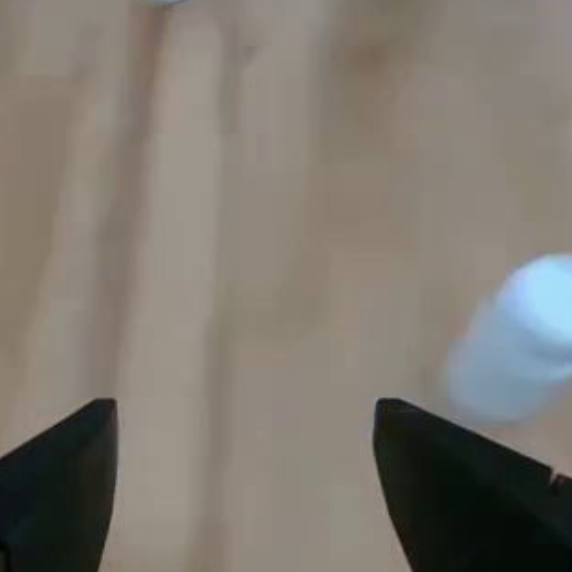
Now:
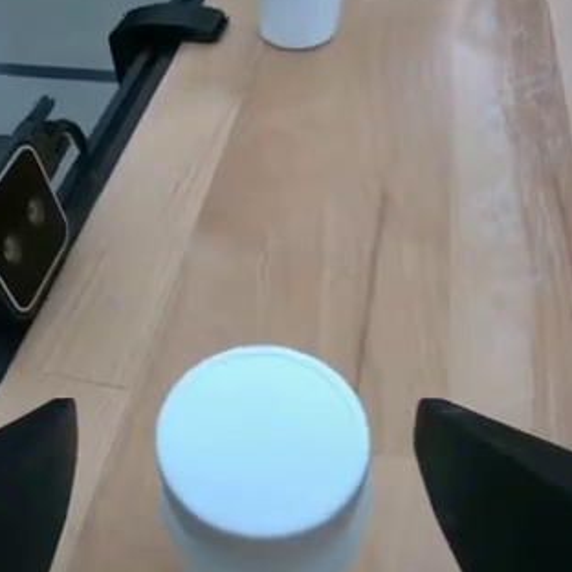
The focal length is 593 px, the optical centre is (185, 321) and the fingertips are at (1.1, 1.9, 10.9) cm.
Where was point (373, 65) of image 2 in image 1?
[8, 164]
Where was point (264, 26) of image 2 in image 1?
out of view
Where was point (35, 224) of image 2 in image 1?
out of view
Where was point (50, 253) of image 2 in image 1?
out of view
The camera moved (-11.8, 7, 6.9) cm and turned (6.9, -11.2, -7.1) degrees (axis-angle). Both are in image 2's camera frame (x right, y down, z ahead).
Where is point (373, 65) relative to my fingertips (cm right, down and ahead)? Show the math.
Match in image 1: (8, 164)
Lens distortion: small
With the camera's turn undone = (8, 164) rotated by (-6.9, 11.2, 7.1) degrees = (146, 230)
Disparity in x = 146 - 373 = -227 px
Pixels from centre = 146 - 185 = -39 px
Depth = (focal length · move right - pixels from centre · move ahead) / disparity = (593 · (-11.8) - (-39) · 6.9) / (-227) = (-6997.4 - (-269.1)) / (-227) = -6728.3 / (-227) = 29.6 cm
Right of the camera = (x - centre x) · depth / focal length = (373 - 185) · 29.6 / 593 = 9.4 cm
Down from the camera = (y - centre y) · depth / focal length = (65 - 321) · 29.6 / 593 = -12.8 cm
From the fingertips = (right, down, depth) - fingertips = (9.4, -12.8, 29.6) - (1.1, 1.9, 10.9) = (8.3, -14.7, 18.7) cm
Is that point where the fingertips would close? no
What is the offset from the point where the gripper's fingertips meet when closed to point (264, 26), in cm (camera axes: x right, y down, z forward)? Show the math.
Match in image 1: out of view, so can't triangulate
Depth by eye ≈ 30.5 cm
Right of the camera = (x - centre x) · depth / focal length = (264 - 185) · 30.5 / 593 = 4.1 cm
Down from the camera = (y - centre y) · depth / focal length = (26 - 321) · 30.5 / 593 = -15.2 cm
From the fingertips = (right, down, depth) - fingertips = (4.1, -15.2, 30.5) - (1.1, 1.9, 10.9) = (3.0, -17.1, 19.6) cm
Is that point where the fingertips would close? no
